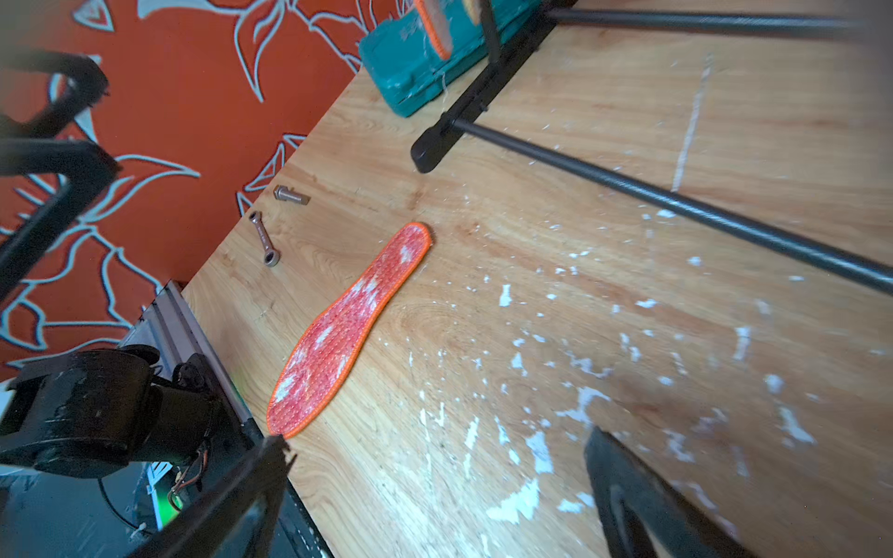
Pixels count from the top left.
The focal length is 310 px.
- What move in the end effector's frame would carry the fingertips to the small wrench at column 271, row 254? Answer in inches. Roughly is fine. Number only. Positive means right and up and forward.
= [-9, -3, 13]
